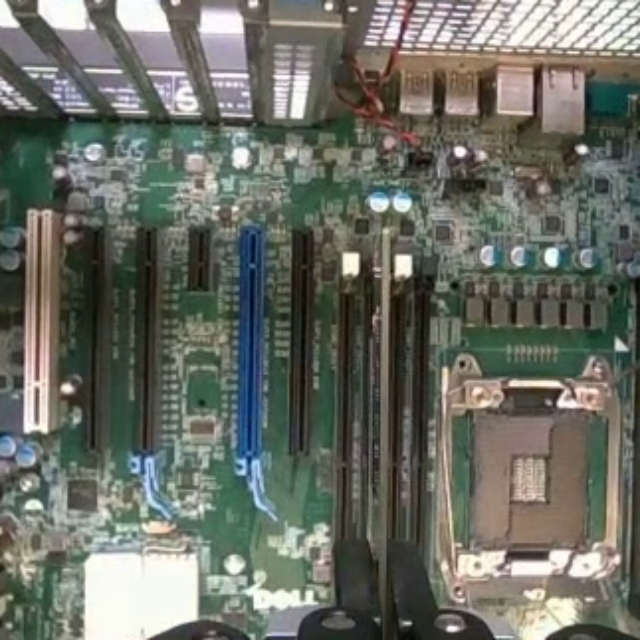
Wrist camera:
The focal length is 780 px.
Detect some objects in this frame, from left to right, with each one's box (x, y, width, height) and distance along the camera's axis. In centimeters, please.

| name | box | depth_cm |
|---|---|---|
| white PCI slot | [24, 210, 39, 224] | 29.7 |
| black PCIe slot | [85, 228, 26, 224] | 30.3 |
| black RAM slot | [135, 228, 25, 228] | 30.6 |
| black RAM slot | [186, 226, 28, 67] | 30.7 |
| blue PCIe slot | [236, 226, 41, 293] | 30.9 |
| black RAM slot | [289, 230, 28, 226] | 31.2 |
| black RAM slot | [333, 279, 28, 260] | 31.7 |
| black RAM slot | [404, 275, 30, 270] | 31.8 |

